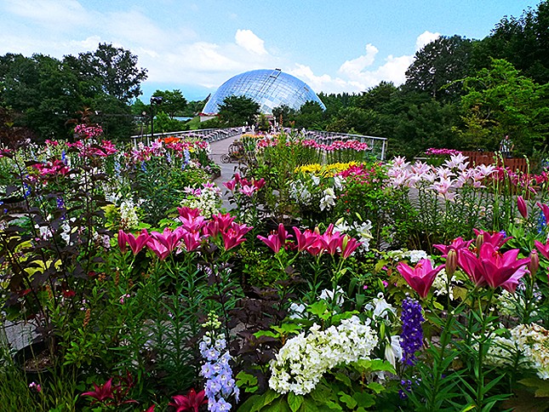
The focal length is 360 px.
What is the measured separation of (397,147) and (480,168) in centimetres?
1718

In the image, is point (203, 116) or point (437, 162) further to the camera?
point (203, 116)

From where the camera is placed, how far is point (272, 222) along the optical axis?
11.4 ft

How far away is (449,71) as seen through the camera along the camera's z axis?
35656 millimetres

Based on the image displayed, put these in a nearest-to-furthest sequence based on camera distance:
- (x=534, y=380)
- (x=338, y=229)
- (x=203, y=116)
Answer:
(x=534, y=380), (x=338, y=229), (x=203, y=116)

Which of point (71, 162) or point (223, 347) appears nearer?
point (223, 347)

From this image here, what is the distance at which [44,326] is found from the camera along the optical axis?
178 cm

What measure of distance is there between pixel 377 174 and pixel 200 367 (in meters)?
2.38

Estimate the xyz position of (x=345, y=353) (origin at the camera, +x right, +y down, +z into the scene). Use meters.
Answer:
(0.24, 0.49, 1.21)

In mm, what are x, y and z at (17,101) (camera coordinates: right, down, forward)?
(-18960, -7691, 26750)

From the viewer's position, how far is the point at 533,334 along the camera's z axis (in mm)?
1167

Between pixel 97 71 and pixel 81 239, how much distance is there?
48.5 meters

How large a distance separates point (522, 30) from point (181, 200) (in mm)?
23058

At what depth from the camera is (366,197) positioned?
3186 millimetres

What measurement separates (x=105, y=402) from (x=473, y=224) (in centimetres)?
298

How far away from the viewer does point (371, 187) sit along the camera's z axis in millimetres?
3217

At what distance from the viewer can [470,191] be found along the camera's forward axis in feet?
10.1

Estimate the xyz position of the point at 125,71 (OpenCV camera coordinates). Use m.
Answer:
(-18.03, -16.33, 43.91)

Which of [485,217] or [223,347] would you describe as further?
[485,217]

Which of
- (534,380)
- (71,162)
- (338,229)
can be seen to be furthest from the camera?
(71,162)

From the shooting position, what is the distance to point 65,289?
1811 mm

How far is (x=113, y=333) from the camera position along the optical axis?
1.64 m

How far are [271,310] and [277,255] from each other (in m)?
0.24
